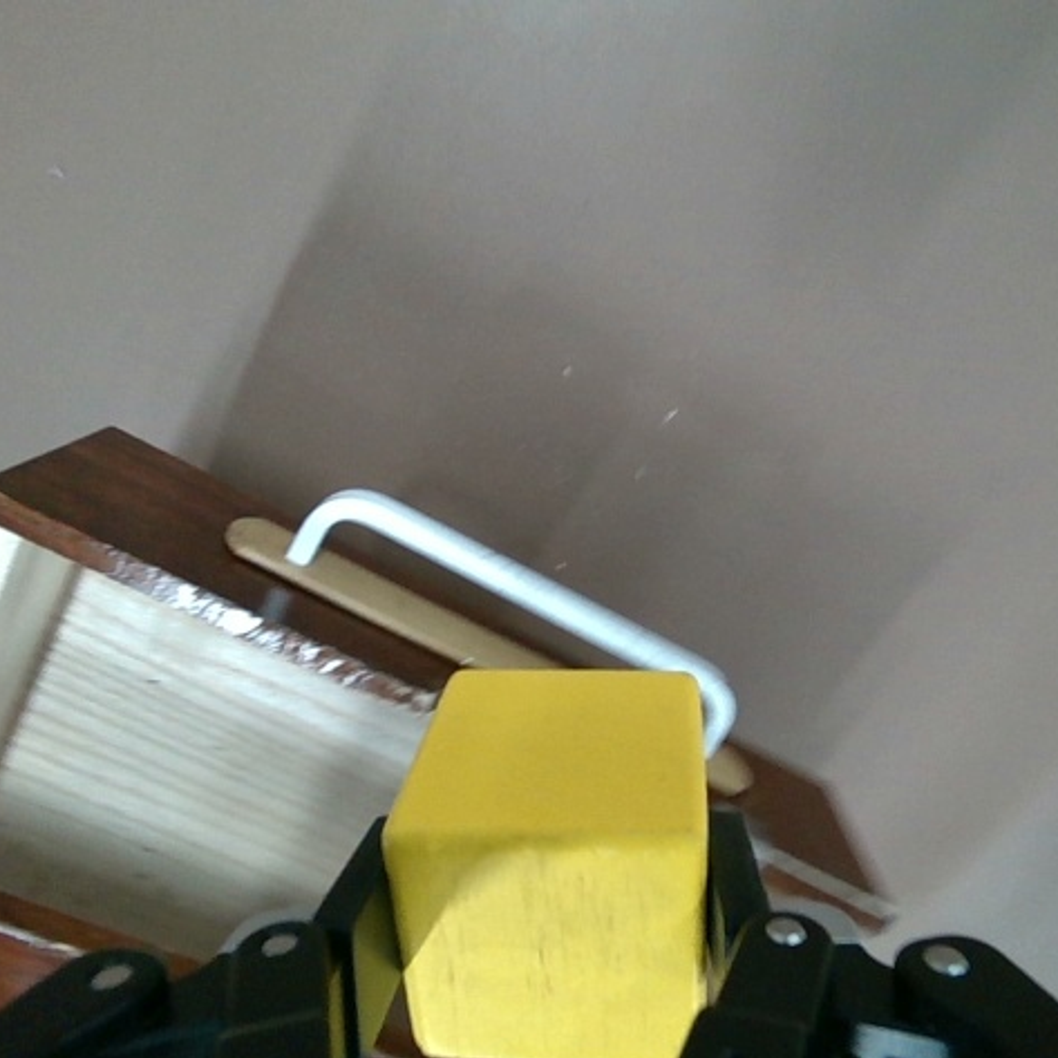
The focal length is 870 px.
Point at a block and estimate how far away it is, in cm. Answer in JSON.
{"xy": [553, 873], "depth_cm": 12.7}
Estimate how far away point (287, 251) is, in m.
0.387
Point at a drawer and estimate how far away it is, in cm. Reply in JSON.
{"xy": [184, 761], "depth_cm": 32.4}
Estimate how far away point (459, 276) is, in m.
0.394
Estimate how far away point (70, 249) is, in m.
0.382
